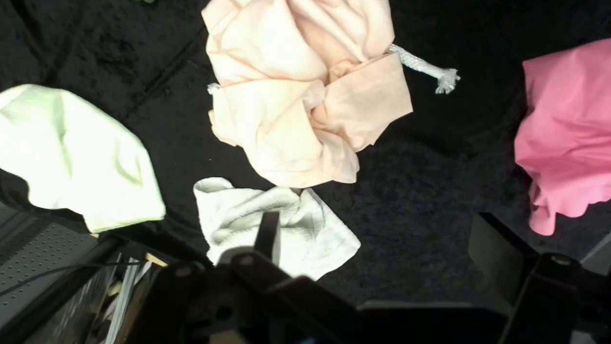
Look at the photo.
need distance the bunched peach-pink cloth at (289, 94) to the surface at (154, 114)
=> 0.206 metres
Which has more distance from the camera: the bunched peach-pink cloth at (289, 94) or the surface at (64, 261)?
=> the surface at (64, 261)
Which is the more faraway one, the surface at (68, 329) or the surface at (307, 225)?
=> the surface at (68, 329)
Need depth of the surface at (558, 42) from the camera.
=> 0.386 metres
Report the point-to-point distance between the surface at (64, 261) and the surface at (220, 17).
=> 1.168 metres
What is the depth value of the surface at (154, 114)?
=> 0.467 metres
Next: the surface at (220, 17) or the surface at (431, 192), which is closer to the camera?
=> the surface at (220, 17)
